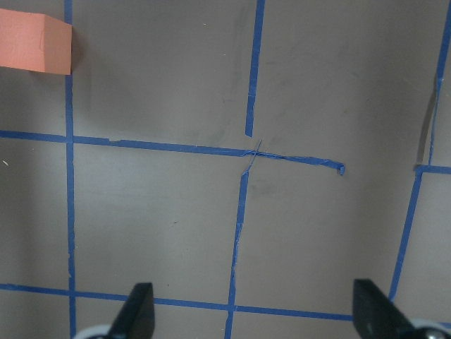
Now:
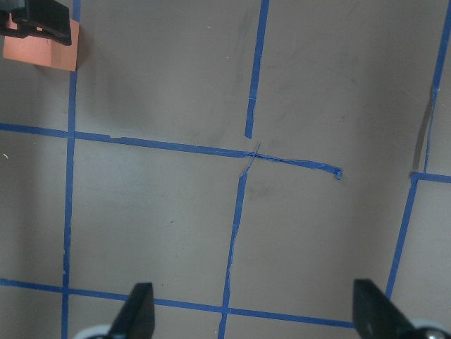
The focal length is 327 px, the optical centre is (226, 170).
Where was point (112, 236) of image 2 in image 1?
[116, 238]
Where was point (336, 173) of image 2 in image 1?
[339, 168]
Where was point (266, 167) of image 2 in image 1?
[268, 165]
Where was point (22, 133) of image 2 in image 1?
[20, 139]
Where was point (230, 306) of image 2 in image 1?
[236, 303]
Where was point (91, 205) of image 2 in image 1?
[93, 209]
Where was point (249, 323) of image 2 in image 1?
[256, 319]
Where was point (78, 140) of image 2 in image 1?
[77, 145]
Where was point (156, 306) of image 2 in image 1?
[160, 305]
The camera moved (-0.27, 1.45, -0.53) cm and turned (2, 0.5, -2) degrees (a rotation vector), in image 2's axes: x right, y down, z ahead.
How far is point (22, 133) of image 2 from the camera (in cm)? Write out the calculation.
Match in image 1: (20, 139)
Lens distortion: small
With the camera's turn undone = (20, 139) rotated by (-2, -0.5, 2) degrees = (18, 143)
Disparity in y = 143 - 133 = 10 px
Pixels from centre = 143 - 170 = -27 px
Depth = (focal length · move down - pixels from centre · move ahead) / disparity = (327 · 1.45 - (-27) · (-0.53)) / 10 = (474.15 - 14.31) / 10 = 459.84 / 10 = 46.0 cm
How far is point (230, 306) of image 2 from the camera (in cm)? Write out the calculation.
Match in image 1: (236, 303)
Lens distortion: small
With the camera's turn undone = (236, 303) rotated by (-2, -0.5, 2) degrees = (228, 317)
Disparity in y = 317 - 306 = 11 px
Pixels from centre = 317 - 170 = 147 px
Depth = (focal length · move down - pixels from centre · move ahead) / disparity = (327 · 1.45 - 147 · (-0.53)) / 11 = (474.15 - (-77.91)) / 11 = 552.06 / 11 = 50.2 cm
